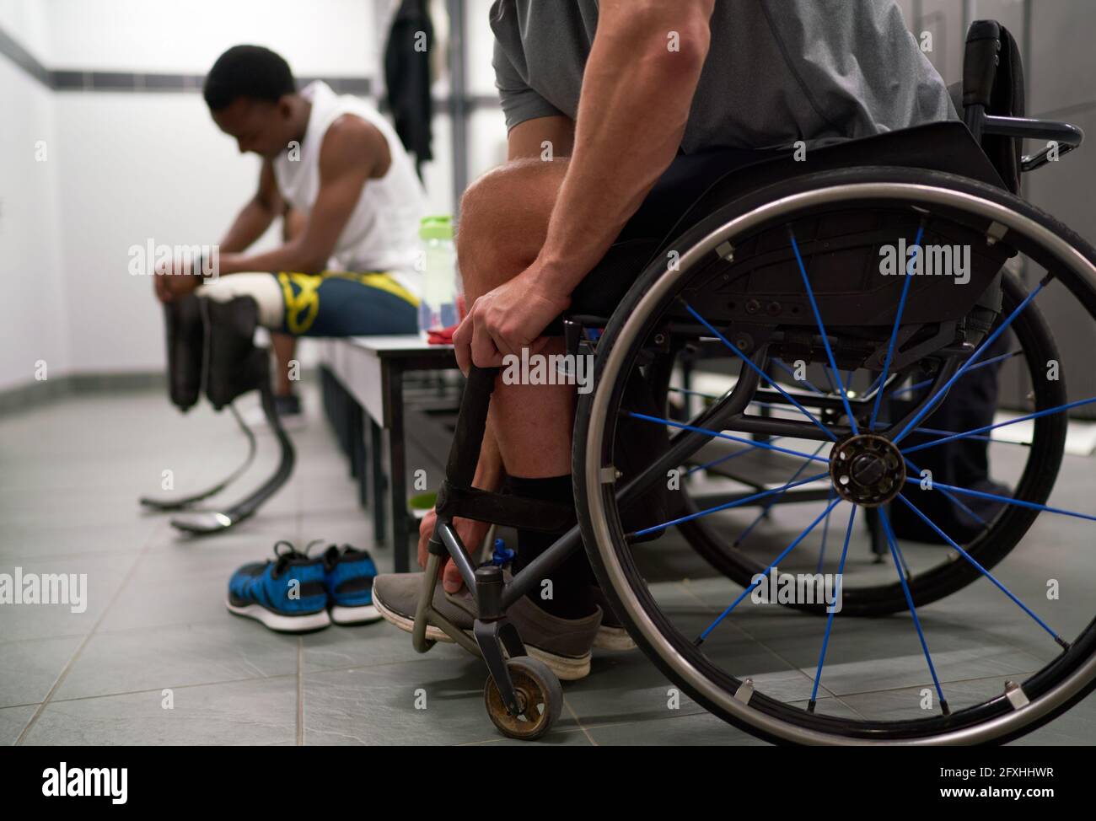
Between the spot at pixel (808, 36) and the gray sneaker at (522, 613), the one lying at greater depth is the gray sneaker at (522, 613).
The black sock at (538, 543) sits 4.7 feet from the camera.
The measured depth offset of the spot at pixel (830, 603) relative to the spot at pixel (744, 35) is 1.4 feet.
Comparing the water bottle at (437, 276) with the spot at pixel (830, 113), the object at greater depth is the water bottle at (437, 276).
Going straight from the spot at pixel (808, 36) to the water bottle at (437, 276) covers 4.1 feet.
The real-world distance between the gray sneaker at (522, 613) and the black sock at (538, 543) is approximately 0.3 feet.
